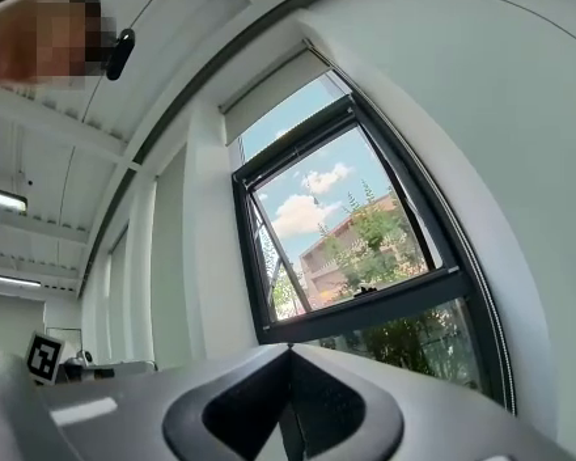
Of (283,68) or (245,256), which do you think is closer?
(245,256)

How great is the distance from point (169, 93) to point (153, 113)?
205mm

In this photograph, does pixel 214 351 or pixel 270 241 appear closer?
pixel 214 351

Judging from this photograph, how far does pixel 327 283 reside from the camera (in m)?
0.836

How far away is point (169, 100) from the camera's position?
46.81 inches

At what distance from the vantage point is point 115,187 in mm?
1680

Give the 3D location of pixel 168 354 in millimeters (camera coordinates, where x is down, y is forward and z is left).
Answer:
(710, 927, 713)

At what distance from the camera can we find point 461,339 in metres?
0.431

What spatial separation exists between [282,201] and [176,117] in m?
1.112

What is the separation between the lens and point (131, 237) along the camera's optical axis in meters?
1.269

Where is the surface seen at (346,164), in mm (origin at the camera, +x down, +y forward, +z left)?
(-308, 875, -266)

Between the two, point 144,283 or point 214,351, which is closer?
point 214,351

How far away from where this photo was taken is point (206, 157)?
3.028 feet

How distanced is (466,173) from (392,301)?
38.7 centimetres

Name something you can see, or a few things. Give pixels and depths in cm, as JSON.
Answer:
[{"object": "roller blind", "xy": [278, 88], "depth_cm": 101.0}]

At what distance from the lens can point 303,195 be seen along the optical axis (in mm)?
974

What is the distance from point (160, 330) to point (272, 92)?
157.1 centimetres

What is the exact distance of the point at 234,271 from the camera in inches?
29.67
